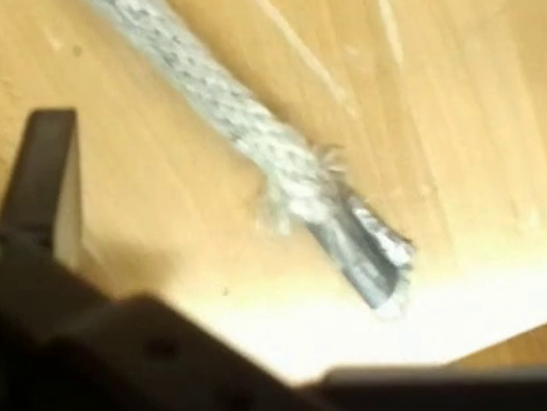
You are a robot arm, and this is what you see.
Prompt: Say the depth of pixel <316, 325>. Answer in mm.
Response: 383 mm

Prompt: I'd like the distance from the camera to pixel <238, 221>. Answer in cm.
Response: 36.2 cm

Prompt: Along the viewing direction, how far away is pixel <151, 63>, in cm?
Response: 33.3 cm

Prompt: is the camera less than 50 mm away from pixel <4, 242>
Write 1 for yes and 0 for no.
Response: 0

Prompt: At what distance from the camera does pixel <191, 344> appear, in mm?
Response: 93 mm

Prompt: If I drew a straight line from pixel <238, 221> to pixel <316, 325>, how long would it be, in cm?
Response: 5.4 cm

